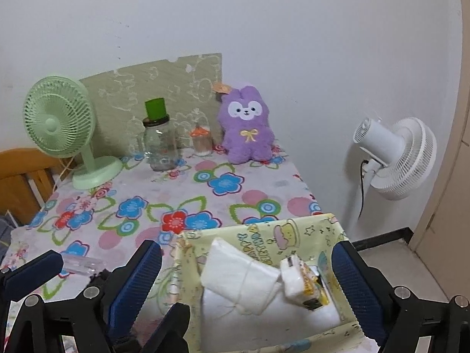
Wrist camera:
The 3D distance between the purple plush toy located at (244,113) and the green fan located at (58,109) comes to 0.47 m.
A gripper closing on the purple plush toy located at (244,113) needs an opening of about 0.12 m.
